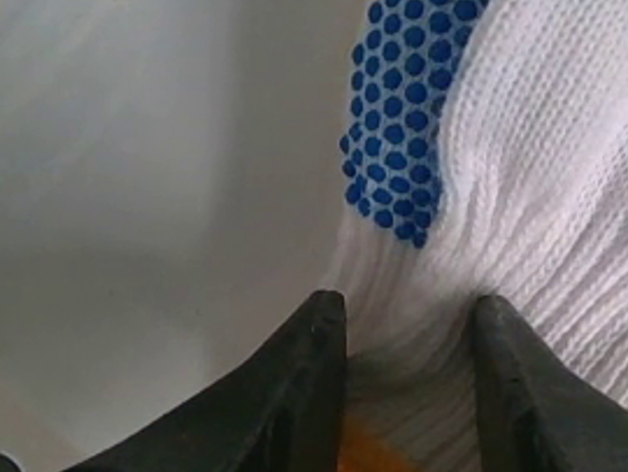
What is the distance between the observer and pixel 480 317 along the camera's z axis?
133mm

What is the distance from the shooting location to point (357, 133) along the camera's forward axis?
139 mm

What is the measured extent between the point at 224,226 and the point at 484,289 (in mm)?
64

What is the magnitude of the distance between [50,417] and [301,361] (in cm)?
9.3

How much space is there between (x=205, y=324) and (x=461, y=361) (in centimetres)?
6.3

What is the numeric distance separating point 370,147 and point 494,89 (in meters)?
0.022

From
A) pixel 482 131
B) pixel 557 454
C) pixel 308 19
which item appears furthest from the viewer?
pixel 308 19

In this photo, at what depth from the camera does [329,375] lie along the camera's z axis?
12.2cm

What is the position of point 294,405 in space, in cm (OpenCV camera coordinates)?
(-0.2, 1.8, 9.8)

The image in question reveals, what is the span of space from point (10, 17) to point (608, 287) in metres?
0.120

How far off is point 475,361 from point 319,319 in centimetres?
2.4

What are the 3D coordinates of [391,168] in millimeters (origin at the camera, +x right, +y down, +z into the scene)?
(12, -10, 136)

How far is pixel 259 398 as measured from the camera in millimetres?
100

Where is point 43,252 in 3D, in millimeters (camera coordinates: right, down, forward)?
(-52, 3, 183)

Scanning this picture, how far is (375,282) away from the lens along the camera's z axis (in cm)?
14.0

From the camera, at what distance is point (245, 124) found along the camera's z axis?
0.179 metres

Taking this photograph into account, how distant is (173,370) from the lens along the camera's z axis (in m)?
0.186

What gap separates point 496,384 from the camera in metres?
0.107

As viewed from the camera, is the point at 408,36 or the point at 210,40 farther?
the point at 210,40

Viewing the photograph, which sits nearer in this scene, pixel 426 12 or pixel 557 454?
pixel 557 454

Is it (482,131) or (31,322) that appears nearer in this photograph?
(482,131)

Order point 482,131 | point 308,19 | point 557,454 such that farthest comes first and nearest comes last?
point 308,19 > point 482,131 > point 557,454

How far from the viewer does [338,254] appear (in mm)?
144
